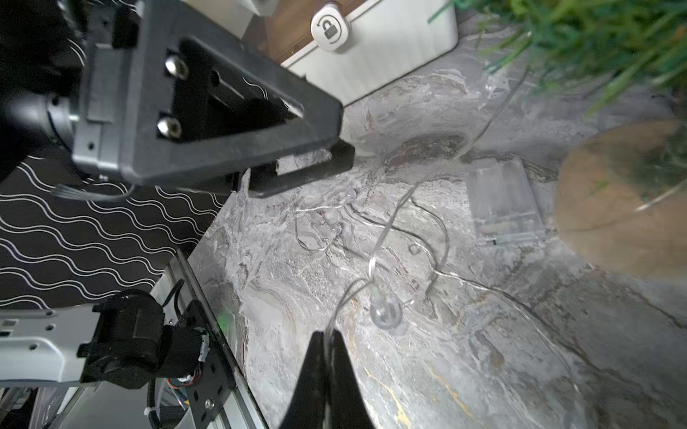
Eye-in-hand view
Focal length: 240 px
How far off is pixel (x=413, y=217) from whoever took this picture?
That's 296 mm.
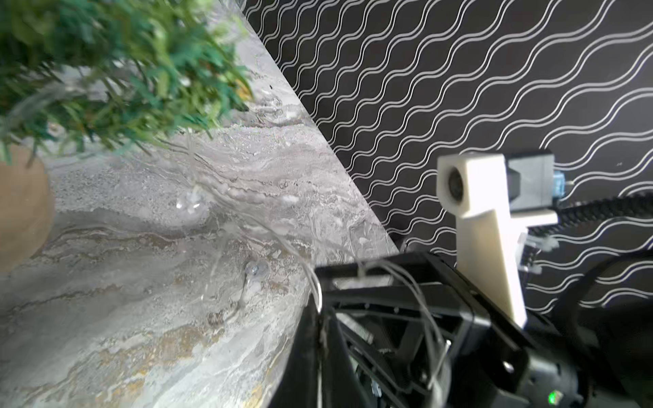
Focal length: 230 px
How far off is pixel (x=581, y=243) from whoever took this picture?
That's 402 mm.
